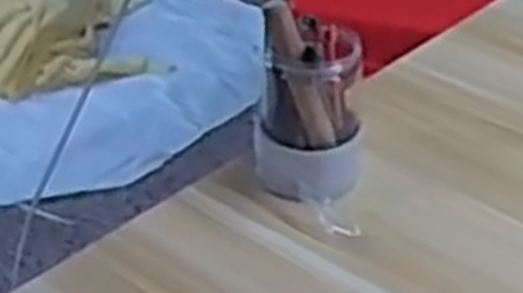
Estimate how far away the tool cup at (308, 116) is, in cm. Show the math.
Endpoints: (312, 17), (305, 205)
Physical span ≈ 14.2 cm
Apparent span = √((312 - 305)² + (205 - 17)²) = 188 px
Focal length ≈ 1140 px
Depth = focal length · physical span / apparent span = 1140 · 14.2 / 188 = 86.1 cm
